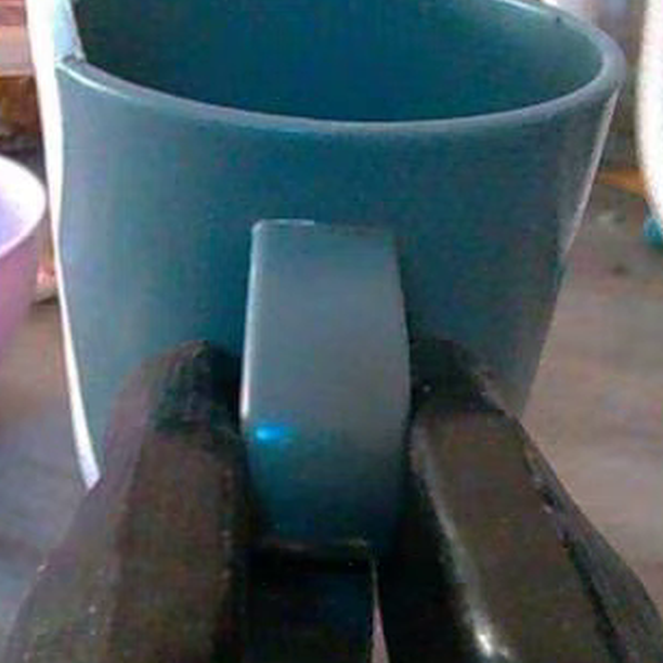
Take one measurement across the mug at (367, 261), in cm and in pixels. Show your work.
Real size ≈ 6.9 cm
Edges: (52, 210), (555, 292)
Apparent size = √((555 − 52)² + (292 − 210)²) = 510 px
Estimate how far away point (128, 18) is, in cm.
14.7
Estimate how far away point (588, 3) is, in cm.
52.6
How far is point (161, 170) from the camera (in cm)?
9.6
